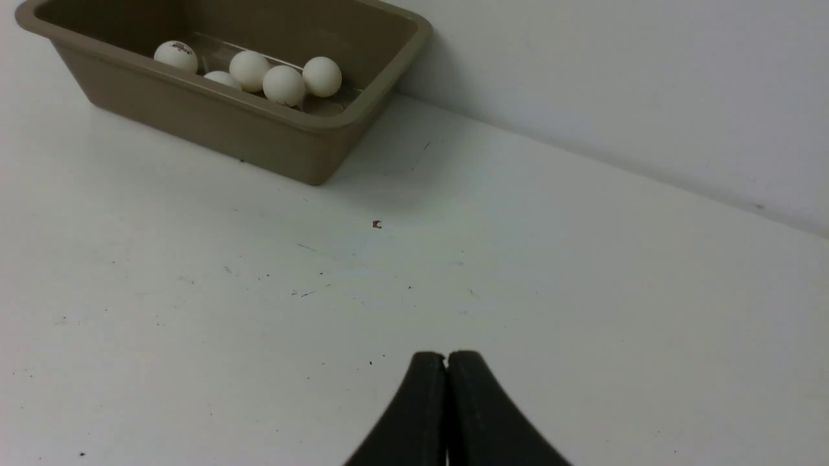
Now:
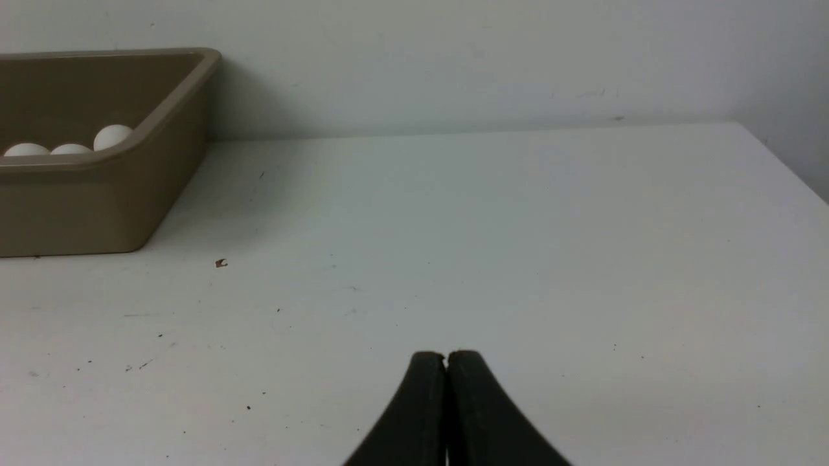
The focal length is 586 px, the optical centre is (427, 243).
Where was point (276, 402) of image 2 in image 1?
[390, 367]
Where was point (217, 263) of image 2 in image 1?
[374, 223]
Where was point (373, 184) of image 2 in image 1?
[516, 191]
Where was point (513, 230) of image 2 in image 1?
[617, 288]
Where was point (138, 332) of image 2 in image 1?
[306, 264]
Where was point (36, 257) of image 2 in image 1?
[242, 161]
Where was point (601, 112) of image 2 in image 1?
[747, 195]
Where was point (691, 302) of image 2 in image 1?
[738, 419]
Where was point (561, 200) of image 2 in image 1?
[671, 274]
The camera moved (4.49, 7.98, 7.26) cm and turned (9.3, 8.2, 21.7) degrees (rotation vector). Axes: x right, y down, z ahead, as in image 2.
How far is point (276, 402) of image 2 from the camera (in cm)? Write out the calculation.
Same point in image 1: (390, 367)
Lens distortion: small
With the camera's turn undone = (390, 367) rotated by (-9.3, -8.2, -21.7) degrees = (373, 493)
Disparity in x = 373 − 276 = 97 px
Pixels from centre = 373 − 427 = -54 px
Depth = (focal length × move right − pixels from centre × move ahead) ÷ disparity = (586 × 4.49 − (-54) × 7.26) ÷ 97 = (2631.14 − (-392.04)) ÷ 97 = 3023.18 ÷ 97 = 31.2 cm
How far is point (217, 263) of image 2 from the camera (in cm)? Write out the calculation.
Same point in image 1: (374, 223)
Lens distortion: small
With the camera's turn undone = (374, 223) rotated by (-9.3, -8.2, -21.7) degrees = (303, 355)
Disparity in y = 355 − 263 = 92 px
Pixels from centre = 355 − 243 = 112 px
Depth = (focal length × move down − pixels from centre × move ahead) ÷ disparity = (586 × 7.98 − 112 × 7.26) ÷ 92 = (4676.28 − 813.12) ÷ 92 = 3863.16 ÷ 92 = 42.0 cm
